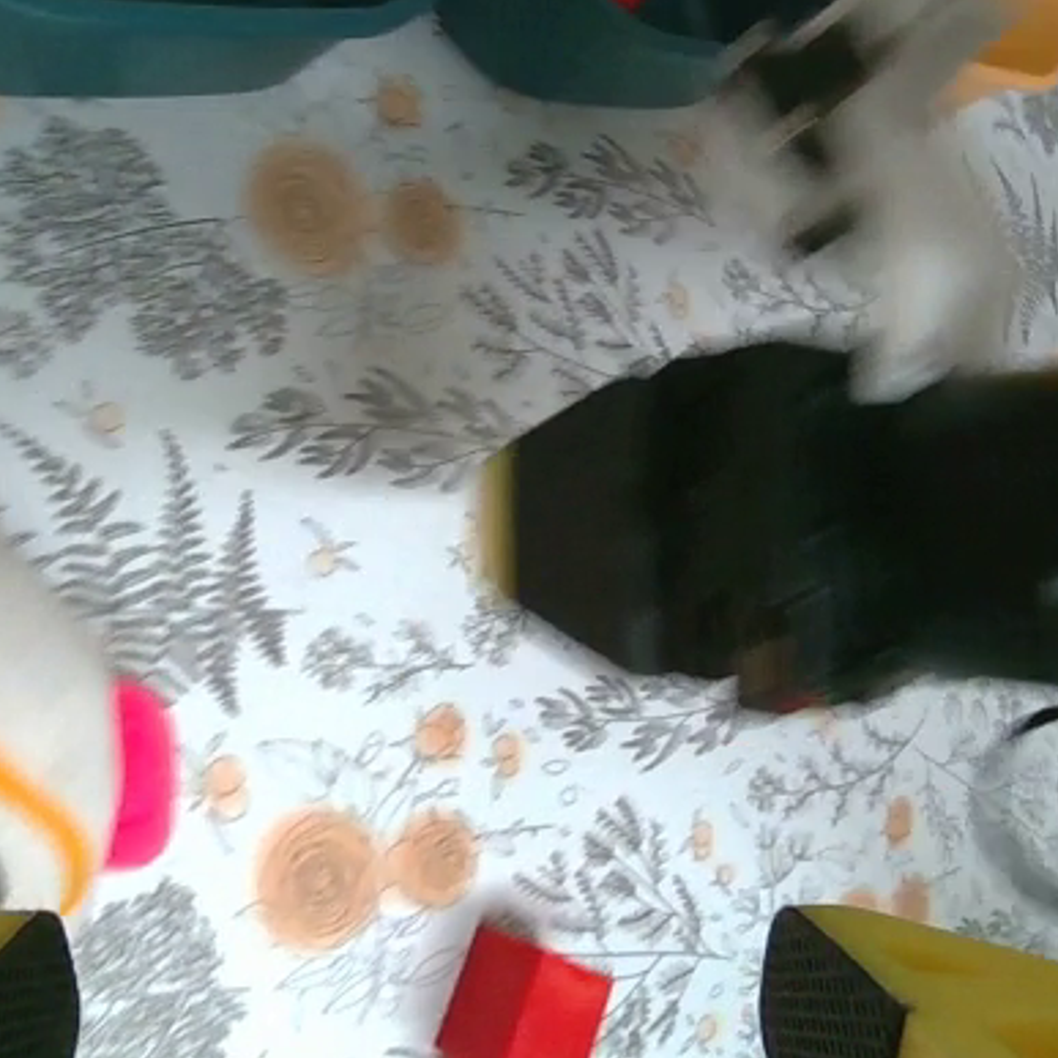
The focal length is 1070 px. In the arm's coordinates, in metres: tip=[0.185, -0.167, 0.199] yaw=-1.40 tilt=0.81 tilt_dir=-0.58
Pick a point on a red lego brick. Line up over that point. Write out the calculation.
Red lego brick: pixel (518, 1032)
Where the gripper would land: (41, 827)
Offset right in the picture: about 0.147 m
Offset up in the picture: about -0.074 m
Picture right, in the arm's axes = (cos(yaw), sin(yaw)) = (cos(-1.40), sin(-1.40)) = (0.170, -0.985)
Picture up, in the arm's axes = (-sin(yaw), cos(yaw)) = (0.985, 0.170)
Move = offset right * picture right + offset up * picture up = 0.147 * (0.170, -0.985) + (-0.074) * (0.985, 0.170) = (-0.048, -0.157) m
New position = tip + move = (0.185, -0.167) + (-0.048, -0.157) = (0.137, -0.324) m
Length of the move = sqrt((-0.048)^2 + (-0.157)^2) = 0.164 m
Lined up already (within 0.02 m)? 0.164 >= 0.02, so no
